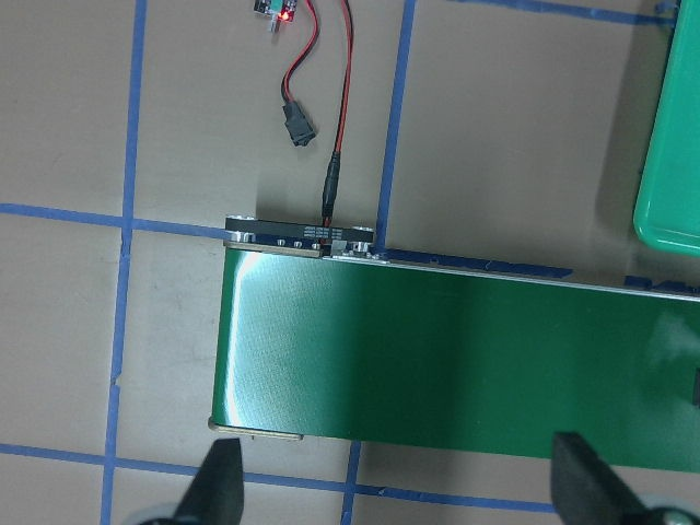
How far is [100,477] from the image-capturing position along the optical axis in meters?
0.506

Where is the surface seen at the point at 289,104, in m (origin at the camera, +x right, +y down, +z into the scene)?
(-0.058, -0.145, 0.458)

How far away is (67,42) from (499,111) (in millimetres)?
400

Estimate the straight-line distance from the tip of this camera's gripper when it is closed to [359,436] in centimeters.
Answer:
27.6

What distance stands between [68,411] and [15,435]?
6.0 centimetres

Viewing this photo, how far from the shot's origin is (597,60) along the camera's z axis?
46.4 cm

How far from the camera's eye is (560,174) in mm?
475

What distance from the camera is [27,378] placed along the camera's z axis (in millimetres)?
494

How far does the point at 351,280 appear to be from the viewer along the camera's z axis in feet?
1.352

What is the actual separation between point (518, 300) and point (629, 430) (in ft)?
0.483

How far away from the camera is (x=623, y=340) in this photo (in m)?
0.416

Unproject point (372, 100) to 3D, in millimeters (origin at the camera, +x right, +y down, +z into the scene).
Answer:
(18, -151, 466)

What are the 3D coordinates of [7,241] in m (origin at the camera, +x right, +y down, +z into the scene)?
(-0.328, -0.022, 0.479)

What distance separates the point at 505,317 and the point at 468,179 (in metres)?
0.138

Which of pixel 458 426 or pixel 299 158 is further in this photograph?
pixel 299 158

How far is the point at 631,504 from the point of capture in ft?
0.361

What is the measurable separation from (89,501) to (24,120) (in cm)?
37.6

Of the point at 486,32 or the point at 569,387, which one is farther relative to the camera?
the point at 486,32

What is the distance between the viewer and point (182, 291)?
485 millimetres

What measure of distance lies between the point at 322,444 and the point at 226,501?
1.285ft

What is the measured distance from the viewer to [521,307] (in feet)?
1.356

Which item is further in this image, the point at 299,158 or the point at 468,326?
the point at 299,158

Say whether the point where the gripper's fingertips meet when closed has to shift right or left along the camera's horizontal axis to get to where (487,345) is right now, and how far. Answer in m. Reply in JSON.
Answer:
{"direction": "right", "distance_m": 0.098}

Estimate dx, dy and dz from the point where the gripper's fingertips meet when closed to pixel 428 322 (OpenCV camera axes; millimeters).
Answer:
(49, -10, 255)

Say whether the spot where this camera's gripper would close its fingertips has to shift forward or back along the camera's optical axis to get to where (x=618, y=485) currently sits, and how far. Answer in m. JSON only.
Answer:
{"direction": "back", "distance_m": 0.046}
